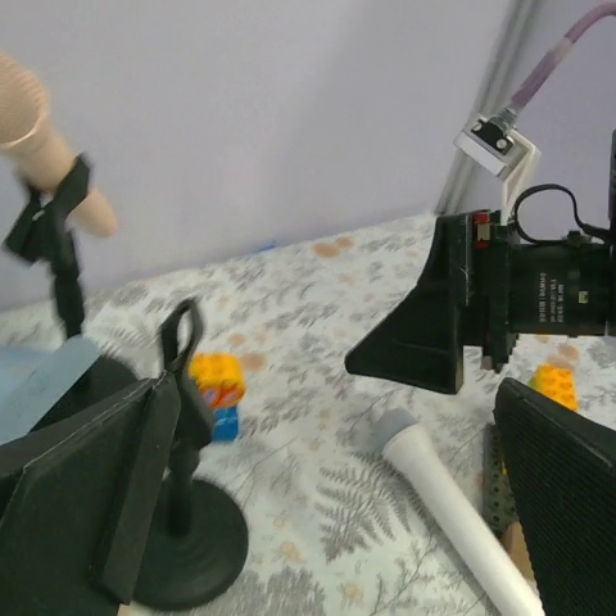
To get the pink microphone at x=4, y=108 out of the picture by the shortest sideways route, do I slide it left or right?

left

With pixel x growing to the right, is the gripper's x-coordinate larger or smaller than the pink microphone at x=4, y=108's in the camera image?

larger

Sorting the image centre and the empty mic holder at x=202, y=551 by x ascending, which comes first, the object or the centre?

the object

